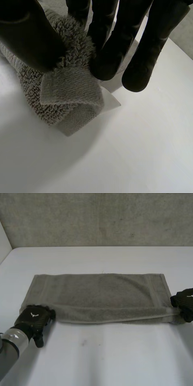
distance from the surface at (32,118) to the towel @ (69,97)? Reply in plain English. Approximately 6.3 centimeters.
Depth of the towel @ (69,97) from the viewer? Reply in plain English. Looks like 11.2 centimeters.
How far back from the lens is the surface at (60,169)? Reply in plain English. About 14.5 centimeters.
Estimate the distance from the camera to the surface at (166,178). Reply in plain English. I'd estimate 21.0 centimeters.
What's the camera's distance to the surface at (110,171)? Reply in plain English. 17.1 centimeters or so.
distance the surface at (134,170) and the surface at (190,91)
Reply in plain English. approx 29.2 centimeters
The surface at (32,118) or the surface at (190,91): which one is farther away from the camera? Reply in plain English. Looks like the surface at (190,91).
